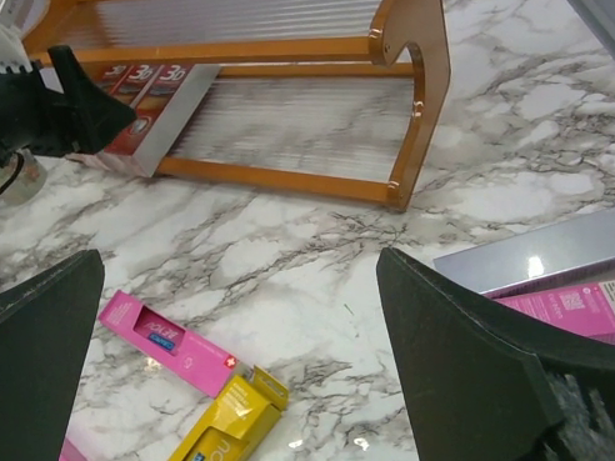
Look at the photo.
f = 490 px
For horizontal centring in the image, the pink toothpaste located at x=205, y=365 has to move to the right.
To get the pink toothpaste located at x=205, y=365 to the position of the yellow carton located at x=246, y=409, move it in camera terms 3.5 cm to the right, 2.1 cm down and 3.7 cm back.
